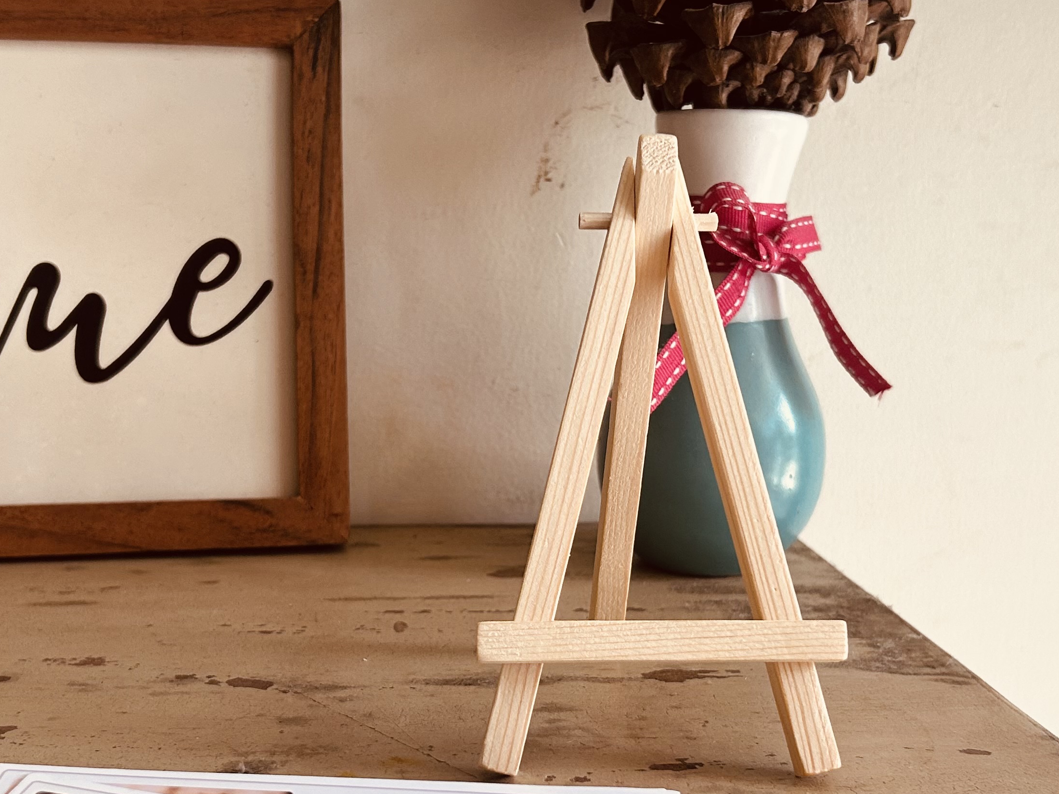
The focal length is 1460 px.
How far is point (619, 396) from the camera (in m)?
0.291
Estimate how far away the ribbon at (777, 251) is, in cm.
44.1
